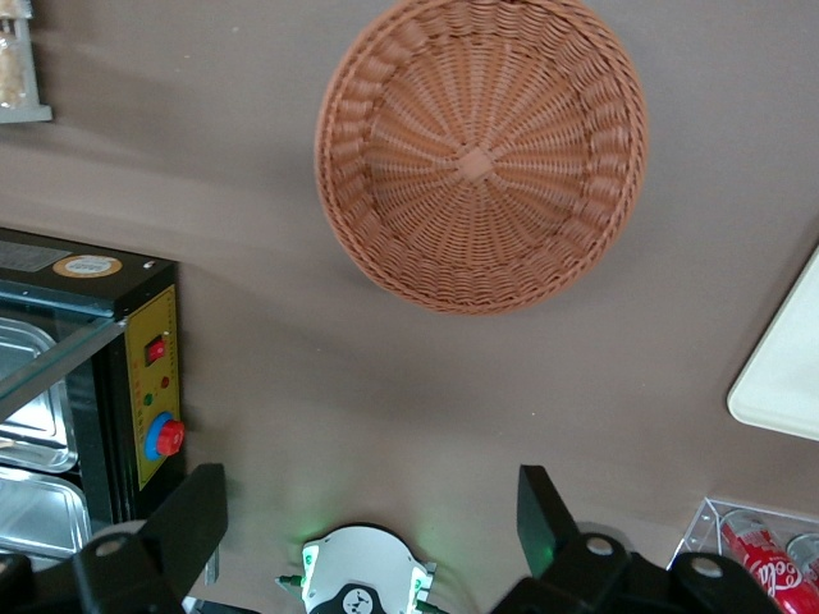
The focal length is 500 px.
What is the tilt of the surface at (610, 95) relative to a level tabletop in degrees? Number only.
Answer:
58
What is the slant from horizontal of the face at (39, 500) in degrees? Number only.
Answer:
3
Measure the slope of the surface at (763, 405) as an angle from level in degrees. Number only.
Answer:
1
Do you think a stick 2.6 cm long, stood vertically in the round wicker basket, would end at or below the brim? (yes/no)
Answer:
yes
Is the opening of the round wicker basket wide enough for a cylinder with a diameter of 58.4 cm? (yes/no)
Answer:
no
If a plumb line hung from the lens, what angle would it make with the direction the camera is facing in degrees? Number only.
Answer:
25
